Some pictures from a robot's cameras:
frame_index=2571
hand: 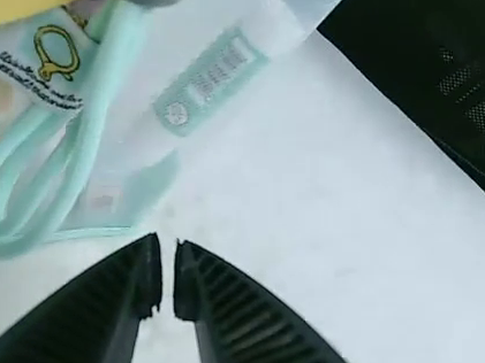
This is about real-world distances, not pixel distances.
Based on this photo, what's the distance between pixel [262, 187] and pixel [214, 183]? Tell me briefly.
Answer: ~3.4 centimetres
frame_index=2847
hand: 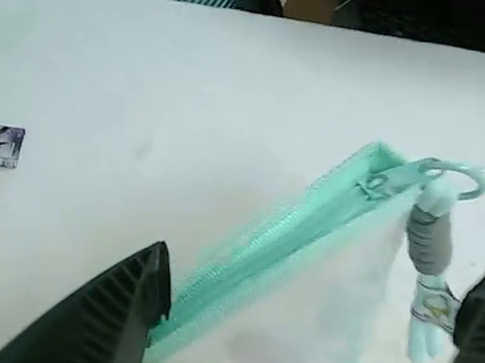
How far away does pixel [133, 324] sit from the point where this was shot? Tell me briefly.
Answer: Maybe 10.9 centimetres.
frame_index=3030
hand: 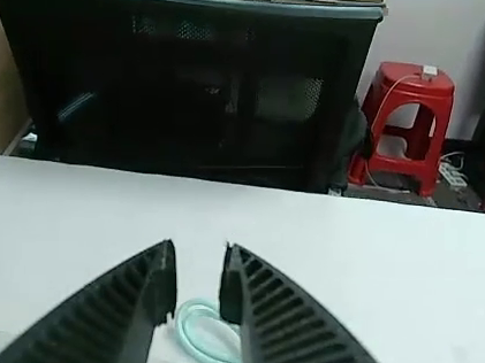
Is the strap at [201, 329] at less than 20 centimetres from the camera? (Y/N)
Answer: N
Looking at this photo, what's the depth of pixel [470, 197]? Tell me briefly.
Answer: Pixel [470, 197] sits about 180.8 centimetres away.
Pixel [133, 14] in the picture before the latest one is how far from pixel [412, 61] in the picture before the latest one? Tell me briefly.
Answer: Close to 32.5 centimetres.
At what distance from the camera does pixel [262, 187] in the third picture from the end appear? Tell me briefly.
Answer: It's about 32.3 centimetres away.
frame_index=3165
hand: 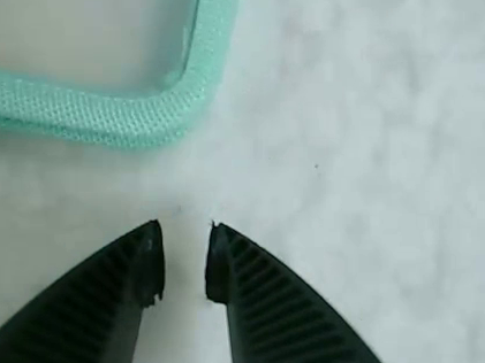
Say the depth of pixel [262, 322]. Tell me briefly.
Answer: Approximately 10.2 centimetres.
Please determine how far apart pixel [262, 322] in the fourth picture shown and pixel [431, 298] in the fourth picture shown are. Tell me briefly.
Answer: Straight line: 9.2 centimetres.
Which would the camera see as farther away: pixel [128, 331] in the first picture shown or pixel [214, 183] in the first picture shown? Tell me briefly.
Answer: Pixel [214, 183] in the first picture shown is further.
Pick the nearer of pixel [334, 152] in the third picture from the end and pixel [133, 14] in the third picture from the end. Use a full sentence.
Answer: Pixel [334, 152] in the third picture from the end is closer.
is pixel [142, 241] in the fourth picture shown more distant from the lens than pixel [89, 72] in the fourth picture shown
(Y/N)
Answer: N
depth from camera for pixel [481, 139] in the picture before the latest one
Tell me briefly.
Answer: About 194.2 centimetres from the camera.
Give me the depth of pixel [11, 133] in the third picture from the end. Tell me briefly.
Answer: Roughly 53.3 centimetres from the viewpoint.
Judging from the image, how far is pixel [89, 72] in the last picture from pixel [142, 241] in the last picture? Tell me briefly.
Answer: 6.3 centimetres or so.
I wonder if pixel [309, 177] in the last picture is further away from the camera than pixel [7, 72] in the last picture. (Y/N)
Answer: Y
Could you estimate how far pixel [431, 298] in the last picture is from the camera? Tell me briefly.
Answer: That's 17.4 centimetres.
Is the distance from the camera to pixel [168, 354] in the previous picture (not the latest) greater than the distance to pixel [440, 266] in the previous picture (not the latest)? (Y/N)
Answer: N
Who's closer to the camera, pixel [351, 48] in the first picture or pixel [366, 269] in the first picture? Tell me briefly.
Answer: Pixel [366, 269] in the first picture is nearer the lens.
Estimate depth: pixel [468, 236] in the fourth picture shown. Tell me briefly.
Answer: About 17.8 centimetres.
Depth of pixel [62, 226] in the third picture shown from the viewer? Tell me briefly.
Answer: 45.9 centimetres.
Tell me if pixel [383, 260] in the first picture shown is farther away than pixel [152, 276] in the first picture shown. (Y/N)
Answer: Y
